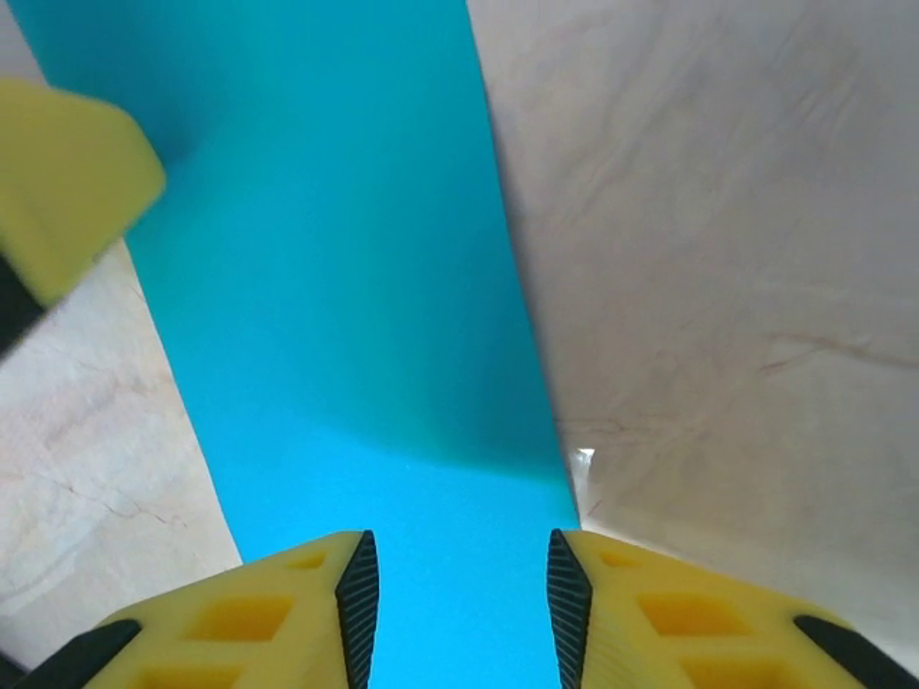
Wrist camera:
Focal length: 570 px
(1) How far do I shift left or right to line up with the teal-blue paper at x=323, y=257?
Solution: Around 2.6 centimetres to the left.
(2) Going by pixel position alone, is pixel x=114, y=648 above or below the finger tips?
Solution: Pixel x=114, y=648 appears below the finger tips in the image.
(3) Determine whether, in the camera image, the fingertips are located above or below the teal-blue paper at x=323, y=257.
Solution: In the camera image, the fingertips are below the teal-blue paper at x=323, y=257.
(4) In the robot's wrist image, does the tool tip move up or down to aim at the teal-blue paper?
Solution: Up, in the image.
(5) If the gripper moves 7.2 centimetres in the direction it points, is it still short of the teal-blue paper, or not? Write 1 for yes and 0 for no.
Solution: 0
